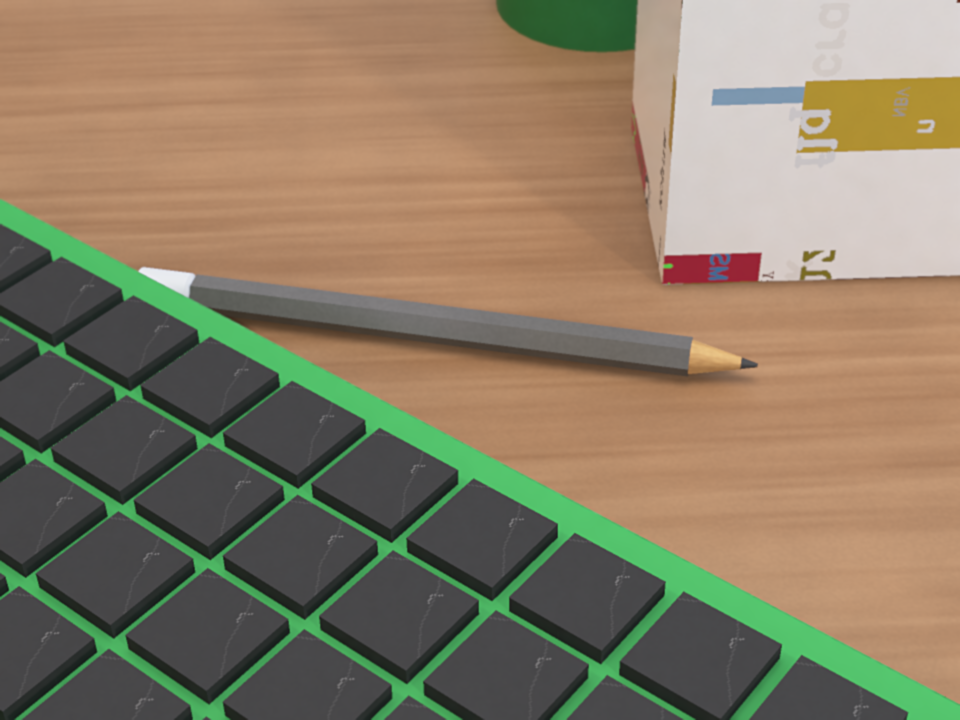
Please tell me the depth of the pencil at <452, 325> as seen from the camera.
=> 29.8 cm.
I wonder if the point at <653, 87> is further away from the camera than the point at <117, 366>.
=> Yes.
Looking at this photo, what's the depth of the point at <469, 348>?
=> 30.2 cm.
